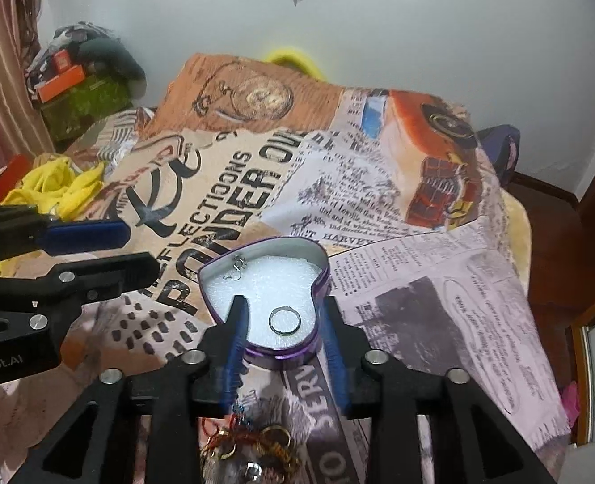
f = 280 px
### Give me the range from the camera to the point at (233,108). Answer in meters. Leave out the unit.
0.488

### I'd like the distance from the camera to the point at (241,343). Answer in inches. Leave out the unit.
3.6

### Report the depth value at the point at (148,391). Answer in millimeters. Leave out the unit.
59

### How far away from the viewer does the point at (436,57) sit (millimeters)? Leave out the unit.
964

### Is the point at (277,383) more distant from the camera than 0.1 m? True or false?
True.

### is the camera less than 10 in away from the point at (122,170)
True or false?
False.

